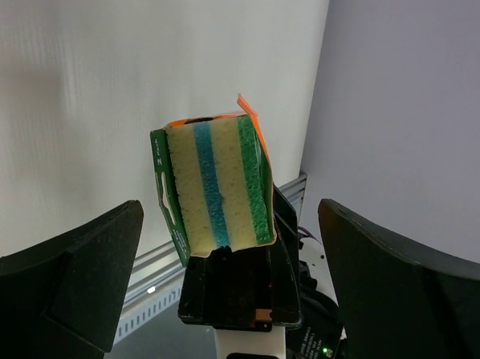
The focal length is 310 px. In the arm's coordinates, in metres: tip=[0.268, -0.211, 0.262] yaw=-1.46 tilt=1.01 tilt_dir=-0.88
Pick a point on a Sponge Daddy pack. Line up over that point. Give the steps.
Sponge Daddy pack: at (211, 160)
Where the gripper would land: (20, 128)
Offset right in the image ≈ -0.006 m, after correcting for the viewing angle (in raw pixels, the point is right of the landing spot)
Offset up in the image ≈ 0.025 m, after correcting for the viewing angle (in raw pixels, the point is below the landing spot)
Image right, in the arm's axes = (cos(yaw), sin(yaw)) = (cos(-1.46), sin(-1.46)) = (0.111, -0.994)
Image up, in the arm's axes = (-sin(yaw), cos(yaw)) = (0.994, 0.111)
Move = offset right × image right + offset up × image up = -0.006 × (0.111, -0.994) + 0.025 × (0.994, 0.111) = (0.024, 0.009) m
New position = tip + move = (0.268, -0.211) + (0.024, 0.009) = (0.292, -0.202) m
Distance to move = √(0.024² + 0.009²) = 0.026 m
Lined up before the move (within 0.02 m)? 0.026 ≥ 0.02, so no
